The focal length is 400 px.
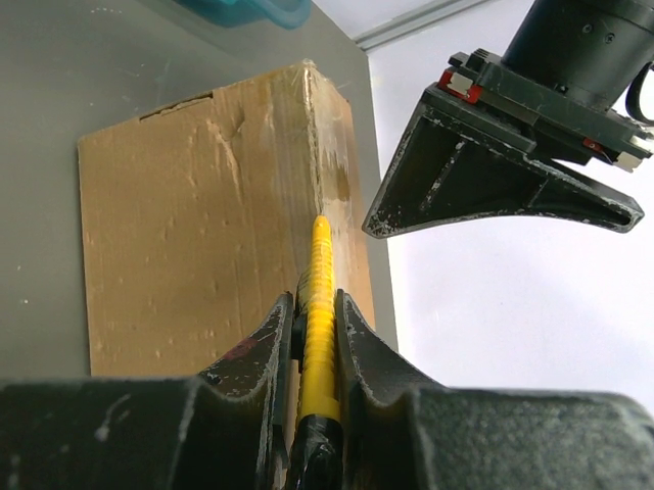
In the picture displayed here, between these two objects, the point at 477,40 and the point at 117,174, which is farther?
the point at 477,40

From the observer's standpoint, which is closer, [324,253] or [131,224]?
[324,253]

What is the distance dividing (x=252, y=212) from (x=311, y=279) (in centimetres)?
9.1

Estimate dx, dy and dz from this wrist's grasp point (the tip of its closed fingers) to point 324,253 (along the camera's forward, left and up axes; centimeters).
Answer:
(0.2, -0.3, 1.8)

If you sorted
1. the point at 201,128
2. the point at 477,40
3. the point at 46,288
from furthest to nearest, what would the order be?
the point at 477,40 → the point at 46,288 → the point at 201,128

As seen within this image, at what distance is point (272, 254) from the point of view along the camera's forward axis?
8.29 inches

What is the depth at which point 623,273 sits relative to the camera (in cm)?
61.0

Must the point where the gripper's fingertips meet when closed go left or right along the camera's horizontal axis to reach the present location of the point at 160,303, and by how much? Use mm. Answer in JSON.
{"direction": "left", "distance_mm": 99}

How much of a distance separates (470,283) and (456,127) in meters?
0.606

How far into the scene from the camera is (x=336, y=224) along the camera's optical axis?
0.704 ft

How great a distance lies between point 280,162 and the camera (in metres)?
0.212

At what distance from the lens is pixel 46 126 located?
0.270 metres

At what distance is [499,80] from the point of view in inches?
6.76

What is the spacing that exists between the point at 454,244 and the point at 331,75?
0.369 metres

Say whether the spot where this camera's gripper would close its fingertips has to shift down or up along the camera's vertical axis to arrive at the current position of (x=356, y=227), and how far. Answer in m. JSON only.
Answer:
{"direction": "up", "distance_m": 0.033}

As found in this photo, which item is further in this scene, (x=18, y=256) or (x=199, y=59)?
(x=199, y=59)

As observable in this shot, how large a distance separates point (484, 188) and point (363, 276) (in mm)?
87

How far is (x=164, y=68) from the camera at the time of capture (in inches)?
14.23

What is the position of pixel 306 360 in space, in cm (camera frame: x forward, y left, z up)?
(9.1, 0.5, -2.6)

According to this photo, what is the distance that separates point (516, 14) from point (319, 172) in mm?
695

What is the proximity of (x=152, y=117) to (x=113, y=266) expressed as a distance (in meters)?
0.101

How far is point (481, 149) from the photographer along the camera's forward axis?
178 mm

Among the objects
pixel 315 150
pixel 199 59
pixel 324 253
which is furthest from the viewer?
pixel 199 59

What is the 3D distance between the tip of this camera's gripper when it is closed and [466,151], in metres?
0.098

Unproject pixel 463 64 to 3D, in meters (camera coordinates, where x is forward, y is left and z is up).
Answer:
(0.176, -0.060, 0.081)

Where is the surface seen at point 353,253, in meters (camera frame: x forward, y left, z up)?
(0.230, -0.015, -0.003)

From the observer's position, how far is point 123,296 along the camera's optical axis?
26.1 centimetres
